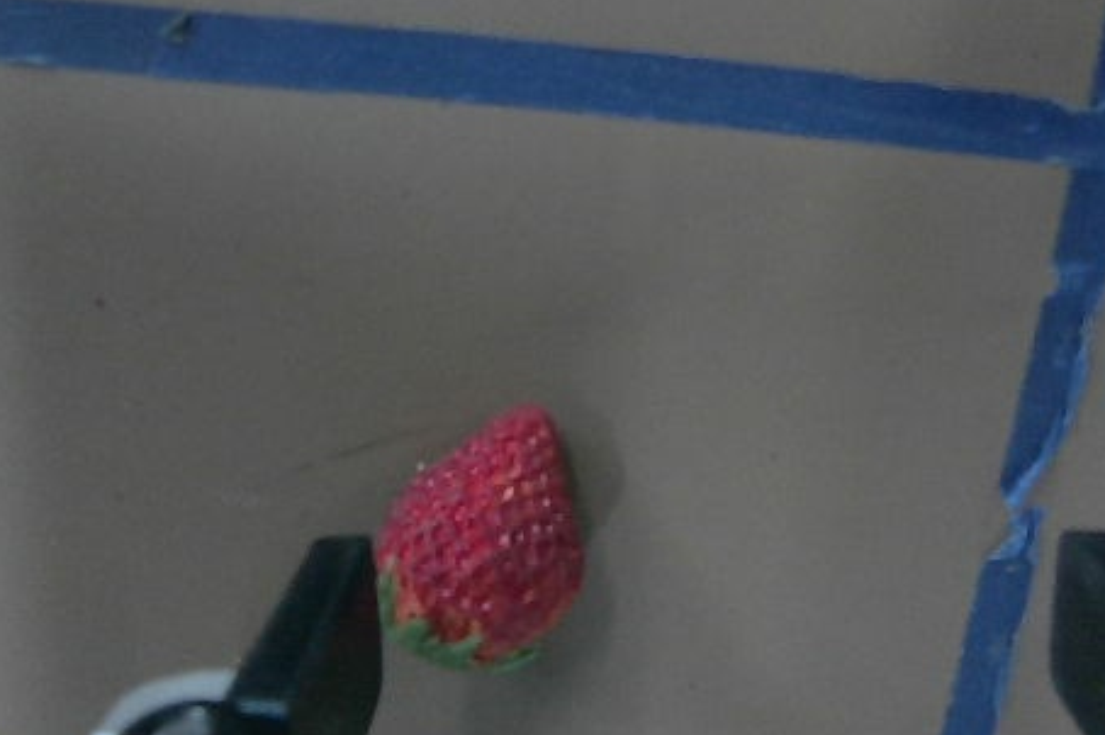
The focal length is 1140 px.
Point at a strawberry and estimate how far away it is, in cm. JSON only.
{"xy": [478, 553], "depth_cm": 16.8}
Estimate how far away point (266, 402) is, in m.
0.179
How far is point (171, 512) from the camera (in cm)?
18.4
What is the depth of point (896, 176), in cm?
17.3
